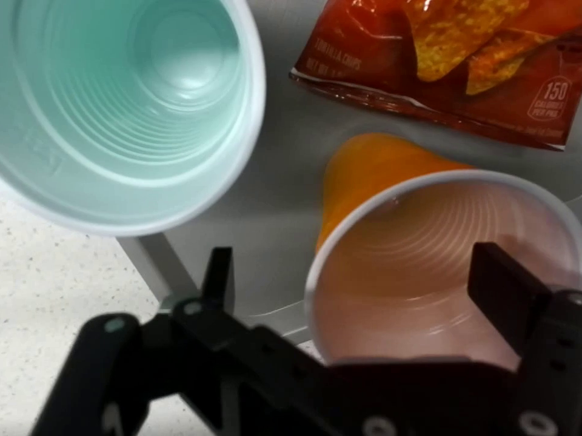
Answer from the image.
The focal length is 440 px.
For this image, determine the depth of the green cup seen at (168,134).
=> 20.0 centimetres
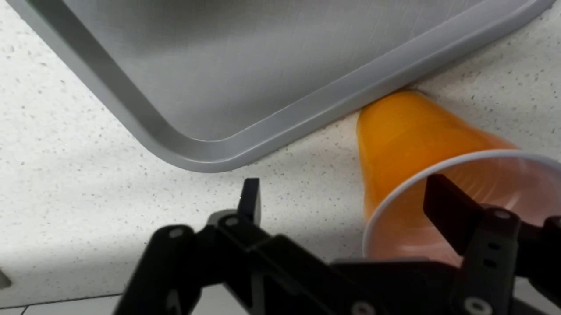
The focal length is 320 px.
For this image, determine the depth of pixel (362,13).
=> 20.0 centimetres
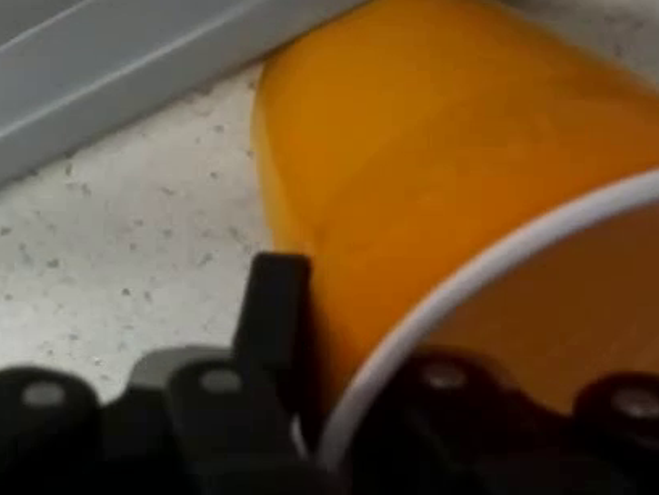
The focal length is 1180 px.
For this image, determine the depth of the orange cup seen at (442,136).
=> 15.8 centimetres
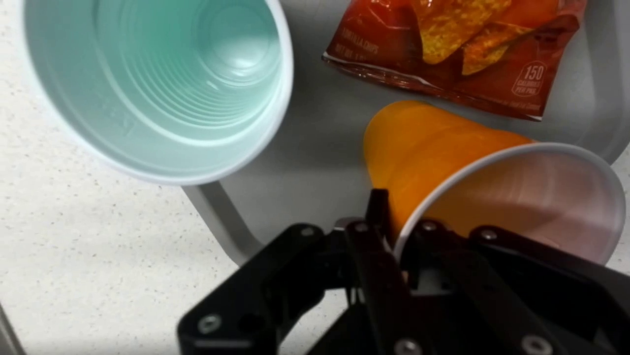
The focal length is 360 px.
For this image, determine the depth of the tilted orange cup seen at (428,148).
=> 15.7 centimetres
